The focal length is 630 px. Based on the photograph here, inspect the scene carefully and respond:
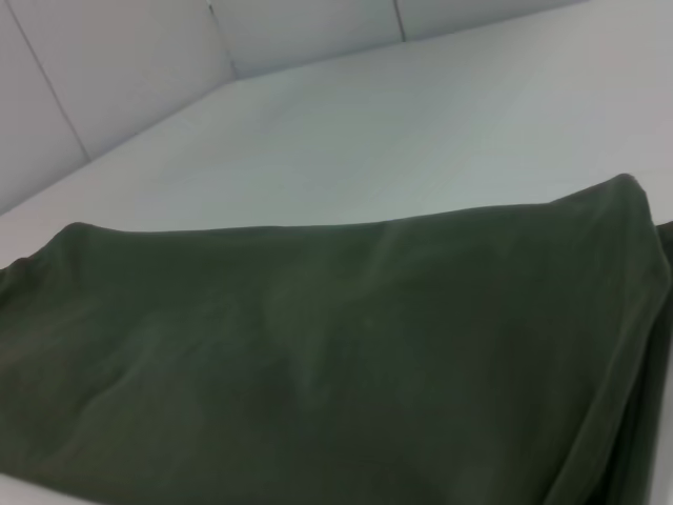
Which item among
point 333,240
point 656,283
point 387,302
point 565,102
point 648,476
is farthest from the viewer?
point 565,102

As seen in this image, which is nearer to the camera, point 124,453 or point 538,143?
point 124,453

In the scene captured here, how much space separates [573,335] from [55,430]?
0.271m

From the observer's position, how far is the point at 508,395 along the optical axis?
0.260 meters

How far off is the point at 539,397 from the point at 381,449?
6.7cm

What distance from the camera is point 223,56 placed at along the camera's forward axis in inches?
49.12

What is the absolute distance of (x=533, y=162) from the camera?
0.477m

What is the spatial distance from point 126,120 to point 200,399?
85.6 cm

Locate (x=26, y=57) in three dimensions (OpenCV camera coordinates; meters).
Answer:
(-0.458, -0.287, 0.933)

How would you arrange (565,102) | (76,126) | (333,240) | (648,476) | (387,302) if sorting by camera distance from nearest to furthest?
(648,476) → (387,302) → (333,240) → (565,102) → (76,126)

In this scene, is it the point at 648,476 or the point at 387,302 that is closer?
the point at 648,476

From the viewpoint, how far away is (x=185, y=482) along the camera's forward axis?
28.0 cm

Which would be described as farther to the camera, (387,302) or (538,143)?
(538,143)

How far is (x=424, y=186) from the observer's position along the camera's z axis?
50.0 cm

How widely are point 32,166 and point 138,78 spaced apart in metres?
0.251

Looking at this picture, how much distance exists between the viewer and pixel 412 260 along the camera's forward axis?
1.240 feet

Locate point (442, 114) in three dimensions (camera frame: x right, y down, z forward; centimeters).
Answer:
(10.2, -14.5, 65.7)

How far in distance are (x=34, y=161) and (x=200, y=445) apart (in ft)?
2.591

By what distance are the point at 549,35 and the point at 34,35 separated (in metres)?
0.724

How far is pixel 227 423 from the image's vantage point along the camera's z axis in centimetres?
30.2

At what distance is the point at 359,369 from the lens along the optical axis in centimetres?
30.4

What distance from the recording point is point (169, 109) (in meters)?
1.149

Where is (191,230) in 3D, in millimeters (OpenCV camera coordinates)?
(-136, -22, 575)
